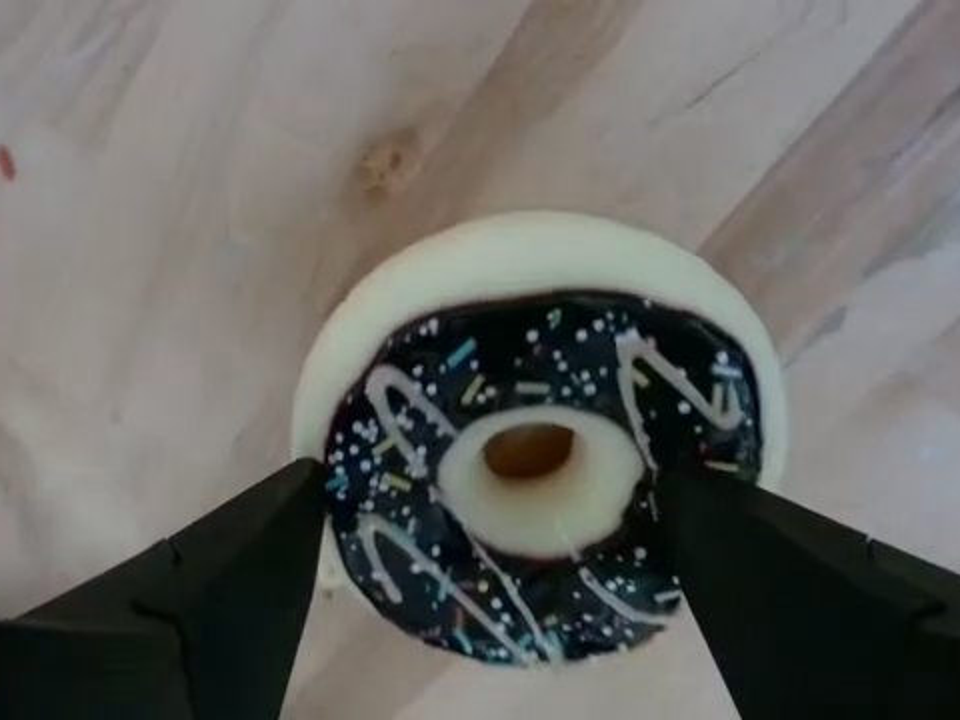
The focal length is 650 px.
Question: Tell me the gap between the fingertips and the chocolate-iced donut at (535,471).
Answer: Roughly 9 mm.

